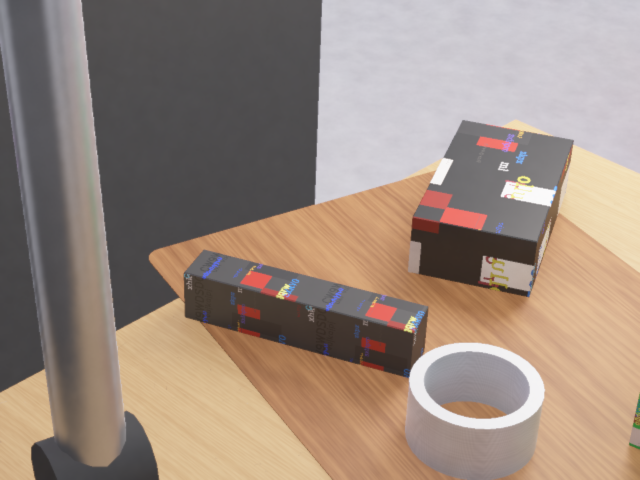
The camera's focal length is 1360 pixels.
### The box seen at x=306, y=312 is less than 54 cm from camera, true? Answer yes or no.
No

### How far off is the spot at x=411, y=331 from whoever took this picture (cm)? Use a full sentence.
The distance from the camera to the spot at x=411, y=331 is 102 cm.

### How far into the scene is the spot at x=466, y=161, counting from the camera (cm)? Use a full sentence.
Measured from the camera, the spot at x=466, y=161 is 122 cm away.

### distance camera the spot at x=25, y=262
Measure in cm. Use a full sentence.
The spot at x=25, y=262 sits 139 cm from the camera.

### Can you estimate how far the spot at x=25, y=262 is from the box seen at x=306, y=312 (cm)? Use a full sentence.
Between the box seen at x=306, y=312 and the spot at x=25, y=262, the distance is 45 cm.

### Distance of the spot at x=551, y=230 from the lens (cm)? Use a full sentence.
From the lens, the spot at x=551, y=230 is about 122 cm away.

